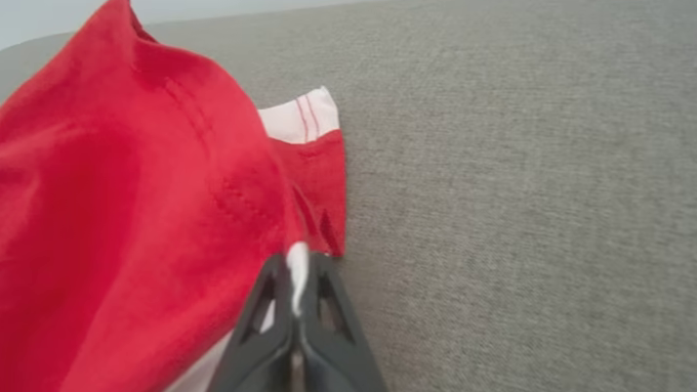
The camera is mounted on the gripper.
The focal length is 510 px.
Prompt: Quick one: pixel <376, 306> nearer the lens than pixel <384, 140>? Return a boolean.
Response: True

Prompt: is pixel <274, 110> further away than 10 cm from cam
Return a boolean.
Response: True

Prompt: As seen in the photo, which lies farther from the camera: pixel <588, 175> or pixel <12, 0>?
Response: Pixel <12, 0>.

